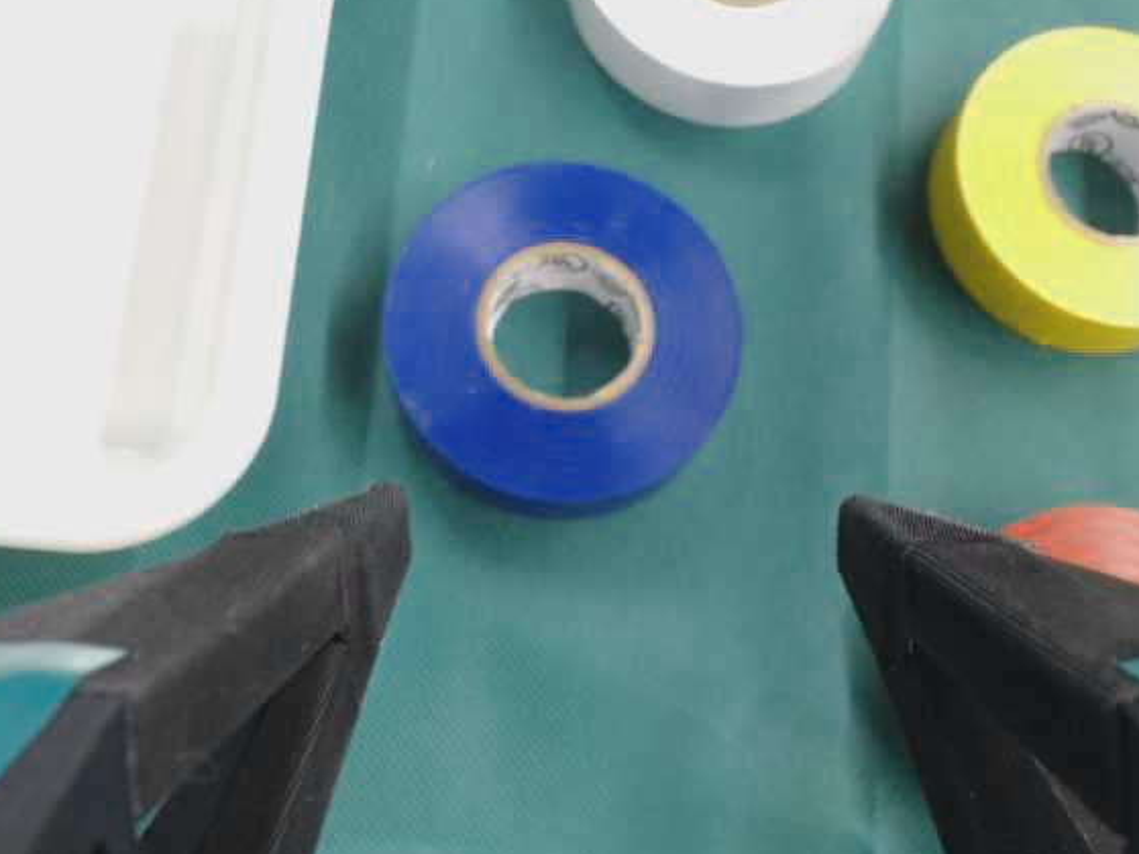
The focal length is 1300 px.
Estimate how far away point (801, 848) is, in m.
0.264
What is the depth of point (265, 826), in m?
0.128
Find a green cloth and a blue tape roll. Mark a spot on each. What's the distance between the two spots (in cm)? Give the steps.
Green cloth: at (630, 704), depth ≈ 26.7 cm
Blue tape roll: at (553, 225), depth ≈ 27.3 cm
Difference in the image plane ≈ 10.1 cm
Depth difference = 27.3 − 26.7 = 0.6 cm
Straight-line distance = √(difference in the image plane² + depth difference²) = √(10.1² + 0.6²) = 10.1 cm
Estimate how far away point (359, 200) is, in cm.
28.8
